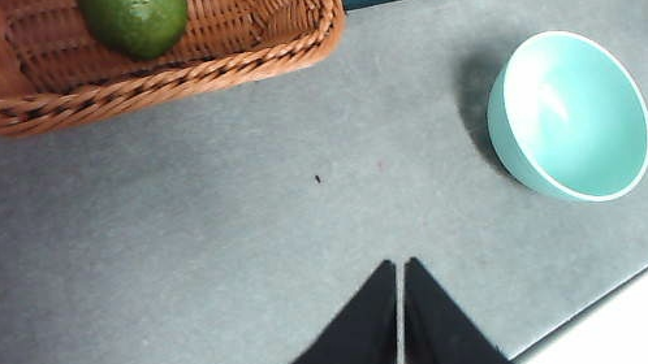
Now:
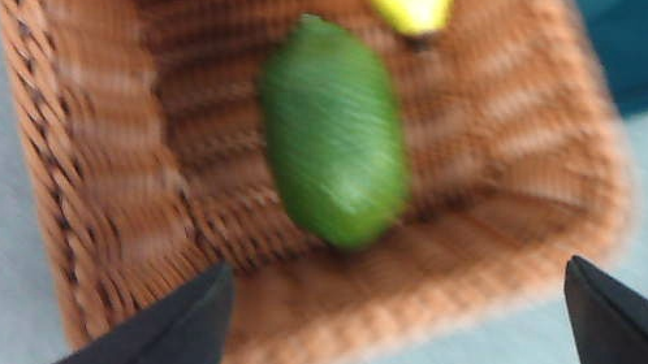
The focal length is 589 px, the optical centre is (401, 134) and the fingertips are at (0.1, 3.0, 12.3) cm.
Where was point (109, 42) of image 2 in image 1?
out of view
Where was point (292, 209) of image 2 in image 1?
[98, 30]
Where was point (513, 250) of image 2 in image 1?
[263, 49]
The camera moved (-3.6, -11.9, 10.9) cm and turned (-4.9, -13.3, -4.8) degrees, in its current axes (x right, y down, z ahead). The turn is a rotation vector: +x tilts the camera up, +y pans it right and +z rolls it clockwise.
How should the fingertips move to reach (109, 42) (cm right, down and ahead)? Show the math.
In image 1: out of view, so can't triangulate
Estimated depth ≈ 22.6 cm
Right of the camera = (x − centre x) × depth ÷ focal length = (109 − 401) × 22.6 ÷ 589 = -11.2 cm
Down from the camera = (y − centre y) × depth ÷ focal length = (42 − 134) × 22.6 ÷ 589 = -3.5 cm
From the fingertips = (right, down, depth) − fingertips = (-11.2, -3.5, 22.6) − (0.1, 3.0, 12.3) = (-11.3, -6.5, 10.3) cm
Would the fingertips close on that exact spot? no
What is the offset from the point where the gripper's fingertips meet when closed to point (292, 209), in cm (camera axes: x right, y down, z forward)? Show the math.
In image 1: (98, 30)
Lens distortion: small
With the camera's turn undone = (98, 30) rotated by (4.9, 13.3, 4.8) degrees = (262, -30)
Parallax in y = -30 − 209 = -239 px
Pixels from centre = -30 − 134 = -164 px
Depth = (focal length × move down − pixels from centre × move ahead) ÷ parallax = (589 × (-11.9) − (-164) × 10.9) ÷ (-239) = (-7009.1 − (-1787.6)) ÷ (-239) = -5221.5 ÷ (-239) = 21.8 cm
Right of the camera = (x − centre x) × depth ÷ focal length = (292 − 401) × 21.8 ÷ 589 = -4.0 cm
Down from the camera = (y − centre y) × depth ÷ focal length = (209 − 134) × 21.8 ÷ 589 = 2.8 cm
From the fingertips = (right, down, depth) − fingertips = (-4.0, 2.8, 21.8) − (0.1, 3.0, 12.3) = (-4.1, -0.2, 9.5) cm
Would the fingertips close on that exact spot? no
